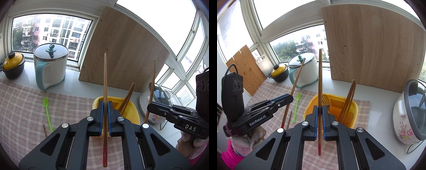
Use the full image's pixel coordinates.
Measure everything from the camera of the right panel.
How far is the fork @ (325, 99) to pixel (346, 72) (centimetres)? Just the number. 22.4
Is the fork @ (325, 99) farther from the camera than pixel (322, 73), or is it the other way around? pixel (322, 73)
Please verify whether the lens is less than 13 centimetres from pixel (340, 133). Yes.
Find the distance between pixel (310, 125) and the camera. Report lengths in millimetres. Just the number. 75
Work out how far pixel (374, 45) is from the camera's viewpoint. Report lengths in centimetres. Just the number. 24.7
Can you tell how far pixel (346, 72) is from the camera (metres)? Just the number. 0.406
